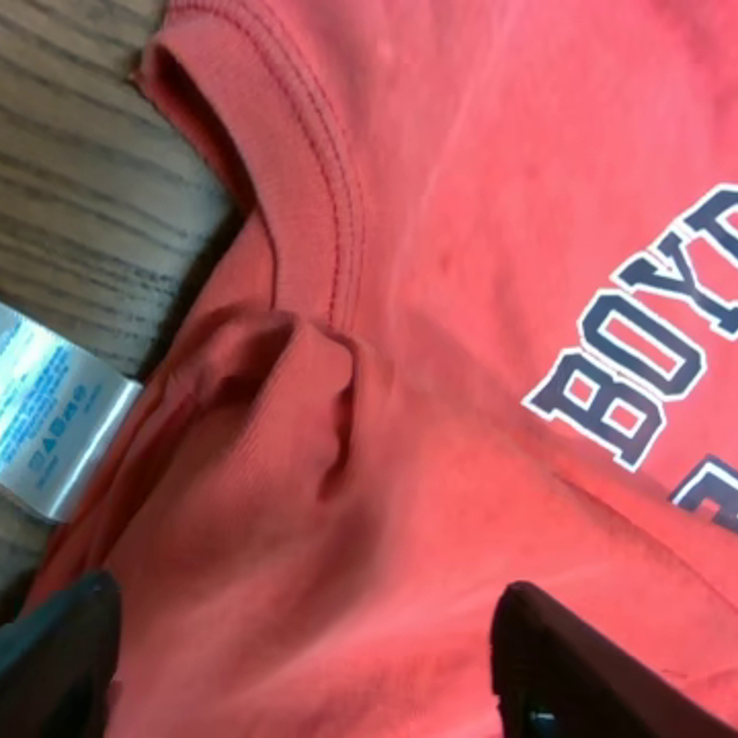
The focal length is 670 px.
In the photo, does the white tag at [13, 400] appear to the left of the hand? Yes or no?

Yes

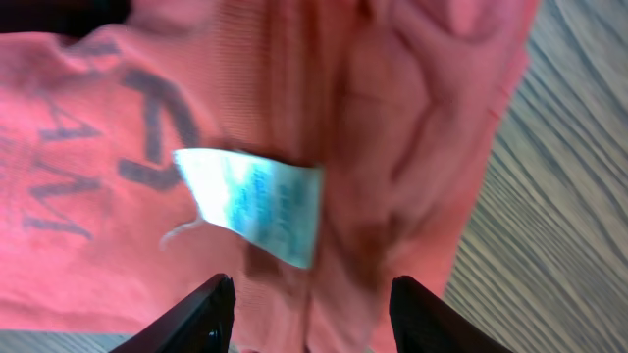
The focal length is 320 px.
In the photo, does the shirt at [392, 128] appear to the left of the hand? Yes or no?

No

